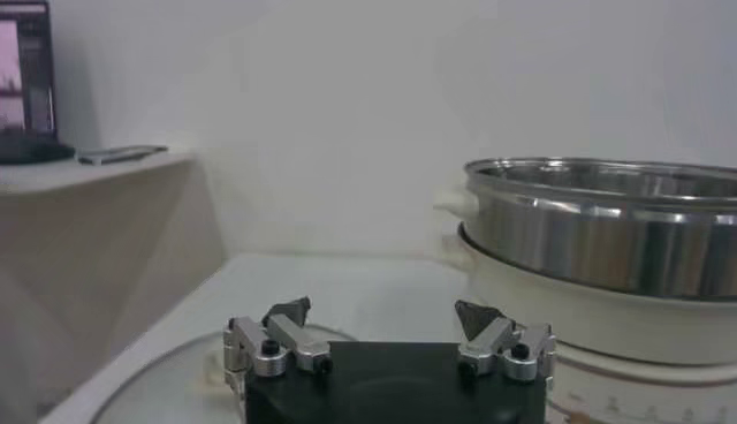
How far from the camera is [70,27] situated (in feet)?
2.274

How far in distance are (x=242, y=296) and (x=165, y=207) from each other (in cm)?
29.3

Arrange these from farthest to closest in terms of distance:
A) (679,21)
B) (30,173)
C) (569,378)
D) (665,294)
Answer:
(679,21), (30,173), (569,378), (665,294)

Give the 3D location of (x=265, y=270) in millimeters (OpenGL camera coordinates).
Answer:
(-195, -105, -705)

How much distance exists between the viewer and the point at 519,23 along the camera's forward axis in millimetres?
624

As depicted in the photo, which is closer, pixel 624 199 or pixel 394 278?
pixel 624 199

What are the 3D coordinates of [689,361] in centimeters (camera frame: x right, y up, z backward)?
(23.8, -11.0, -28.0)

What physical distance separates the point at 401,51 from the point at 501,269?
0.455 metres

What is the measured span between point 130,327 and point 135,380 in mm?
491

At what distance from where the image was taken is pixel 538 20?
0.619 metres

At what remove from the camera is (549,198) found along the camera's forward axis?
29.7 centimetres

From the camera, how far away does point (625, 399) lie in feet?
0.975

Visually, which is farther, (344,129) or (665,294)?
(344,129)

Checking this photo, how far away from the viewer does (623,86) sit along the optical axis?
62.8 centimetres

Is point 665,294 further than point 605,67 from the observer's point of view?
No

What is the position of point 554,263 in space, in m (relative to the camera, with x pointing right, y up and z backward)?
(0.150, -0.040, -0.307)

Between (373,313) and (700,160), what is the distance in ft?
2.016

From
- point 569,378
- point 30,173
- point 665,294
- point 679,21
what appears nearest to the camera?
point 665,294

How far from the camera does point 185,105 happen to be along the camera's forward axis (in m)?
0.709

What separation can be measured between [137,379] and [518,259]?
17.14 inches

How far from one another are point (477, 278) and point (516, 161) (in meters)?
0.186

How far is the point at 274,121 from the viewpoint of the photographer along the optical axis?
70.1 centimetres

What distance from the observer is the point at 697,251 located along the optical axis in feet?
0.859
